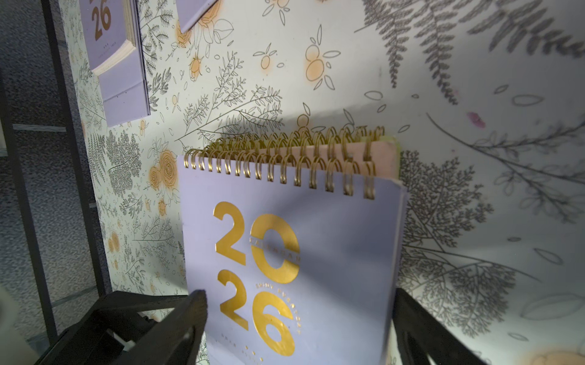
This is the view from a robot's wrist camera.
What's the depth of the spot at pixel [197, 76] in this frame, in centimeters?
20

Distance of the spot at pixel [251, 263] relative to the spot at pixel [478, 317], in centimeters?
12

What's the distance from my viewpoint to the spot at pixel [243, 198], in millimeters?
119

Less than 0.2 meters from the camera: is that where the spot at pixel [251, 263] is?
yes

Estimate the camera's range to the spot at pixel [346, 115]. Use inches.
5

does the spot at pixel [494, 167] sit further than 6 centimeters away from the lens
yes

